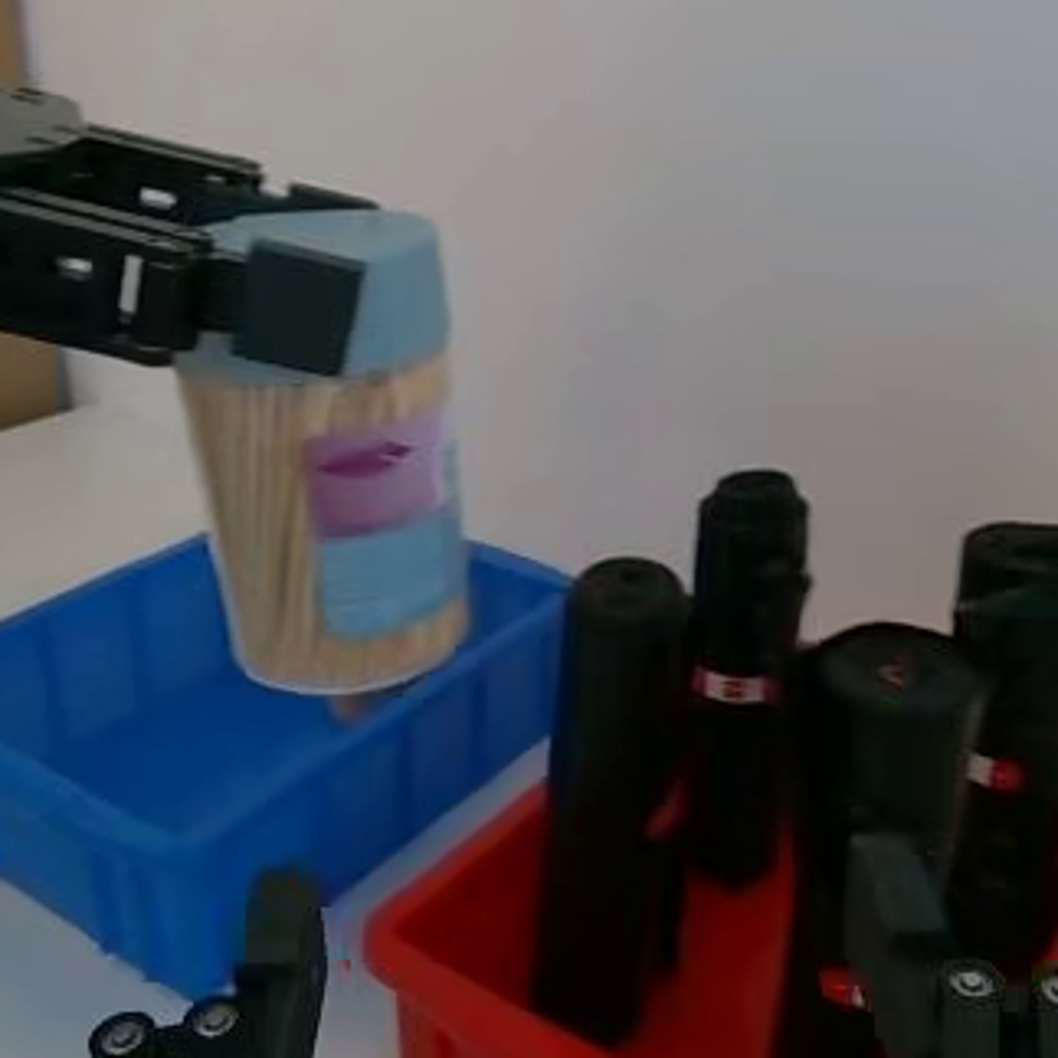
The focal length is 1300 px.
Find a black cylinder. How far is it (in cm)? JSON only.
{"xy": [620, 643], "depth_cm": 35.5}
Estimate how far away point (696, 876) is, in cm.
49.9
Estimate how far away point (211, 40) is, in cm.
76.0
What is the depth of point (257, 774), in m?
0.553
